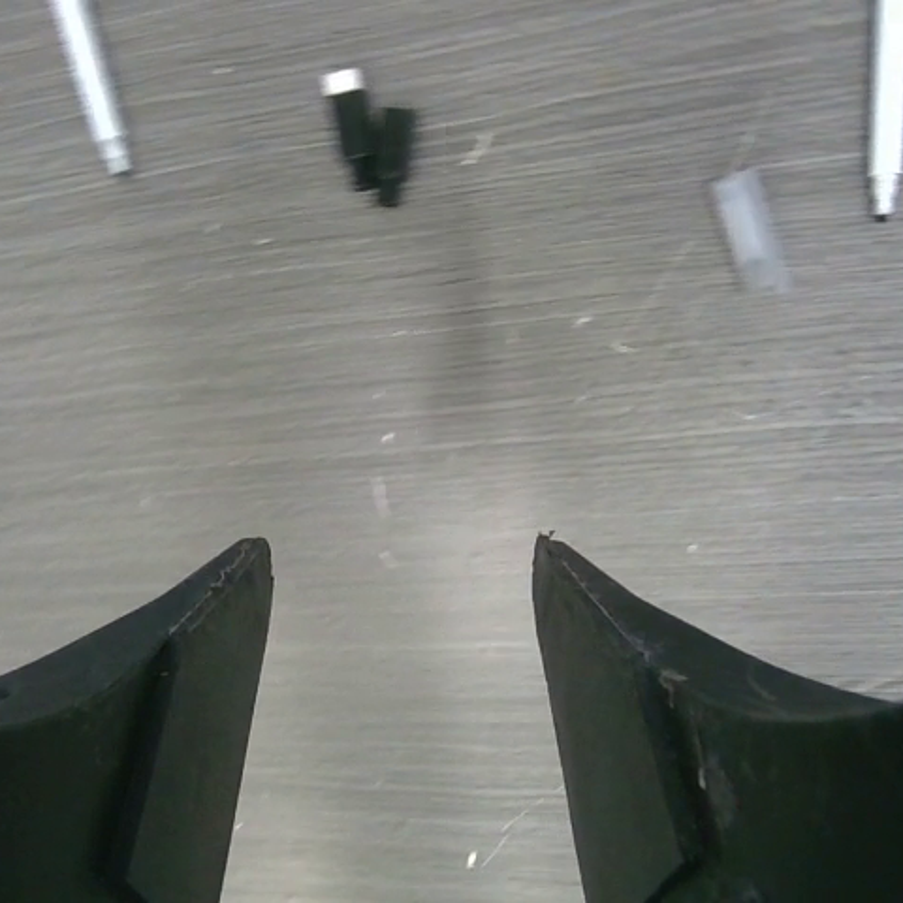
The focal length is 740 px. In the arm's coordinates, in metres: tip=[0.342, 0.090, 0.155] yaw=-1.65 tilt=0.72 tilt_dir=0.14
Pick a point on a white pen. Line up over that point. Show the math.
White pen: at (83, 55)
Spot straight below the gripper: (470, 442)
Gap right in the image ≈ -0.149 m
Gap up in the image ≈ 0.147 m
Image right, in the arm's axes = (cos(yaw), sin(yaw)) = (cos(-1.65), sin(-1.65)) = (-0.079, -0.997)
Image up, in the arm's axes = (-sin(yaw), cos(yaw)) = (0.997, -0.079)
Move = gap right × image right + gap up × image up = -0.149 × (-0.079, -0.997) + 0.147 × (0.997, -0.079) = (0.158, 0.137) m
New position = tip + move = (0.342, 0.090) + (0.158, 0.137) = (0.500, 0.227) m
Distance to move = √(0.158² + 0.137²) = 0.209 m
Lined up to begin with (within 0.02 m)? 0.209 ≥ 0.02, so no
